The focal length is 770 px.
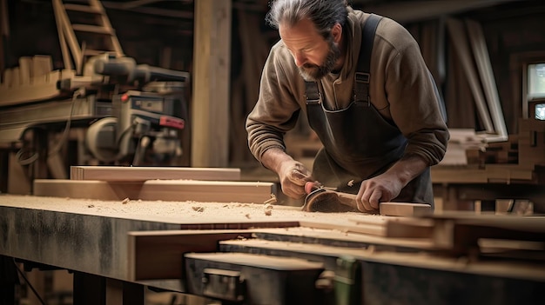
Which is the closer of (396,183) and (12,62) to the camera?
(396,183)

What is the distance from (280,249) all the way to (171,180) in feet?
6.25

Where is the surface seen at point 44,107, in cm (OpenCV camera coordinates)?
(-191, -38, 648)

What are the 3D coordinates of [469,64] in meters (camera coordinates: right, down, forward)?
(2.37, -1.06, 9.30)

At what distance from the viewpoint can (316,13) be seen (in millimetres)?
3396

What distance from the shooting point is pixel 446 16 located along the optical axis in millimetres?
9477

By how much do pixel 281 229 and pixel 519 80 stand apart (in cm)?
739

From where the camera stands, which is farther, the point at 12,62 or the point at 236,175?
the point at 12,62

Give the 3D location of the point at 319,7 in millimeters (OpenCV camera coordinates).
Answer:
(209, -641, 3416)

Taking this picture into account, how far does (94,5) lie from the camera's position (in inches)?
272

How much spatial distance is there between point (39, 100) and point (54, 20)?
14.3 ft

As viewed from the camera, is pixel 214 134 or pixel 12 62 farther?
pixel 12 62

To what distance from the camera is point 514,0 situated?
8523 mm

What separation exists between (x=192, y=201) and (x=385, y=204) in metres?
1.05

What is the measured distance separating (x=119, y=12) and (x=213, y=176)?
24.1 feet

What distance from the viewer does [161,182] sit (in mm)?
3785

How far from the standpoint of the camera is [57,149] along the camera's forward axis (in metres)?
6.41

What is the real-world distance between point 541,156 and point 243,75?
6.09 m

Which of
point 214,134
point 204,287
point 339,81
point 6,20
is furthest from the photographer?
point 6,20

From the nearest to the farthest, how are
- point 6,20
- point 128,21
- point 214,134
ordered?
point 214,134
point 6,20
point 128,21

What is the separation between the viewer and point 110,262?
2584mm

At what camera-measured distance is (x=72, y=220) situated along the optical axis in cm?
289

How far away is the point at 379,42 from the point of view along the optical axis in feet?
11.5
